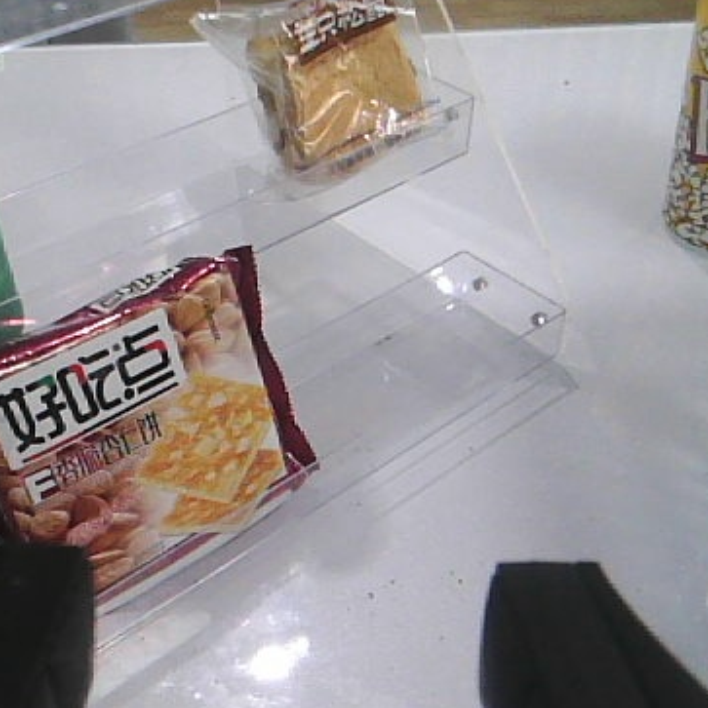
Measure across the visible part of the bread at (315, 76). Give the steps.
Physical size ~ 8.7 cm
Opposite edges: (256, 97), (420, 40)
Size in pixels = sqrt((420 - 256)**2 + (97 - 40)**2) = 174 px
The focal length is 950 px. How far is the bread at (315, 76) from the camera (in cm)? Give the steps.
Distance = focal length * physical size / size in pixels = 950 * 8.7 / 174 = 47.5 cm
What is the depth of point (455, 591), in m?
0.42
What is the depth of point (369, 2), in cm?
45.6
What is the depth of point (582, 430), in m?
0.49
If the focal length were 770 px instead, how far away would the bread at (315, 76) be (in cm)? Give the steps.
Distance = focal length * physical size / size in pixels = 770 * 8.7 / 174 = 38.5 cm
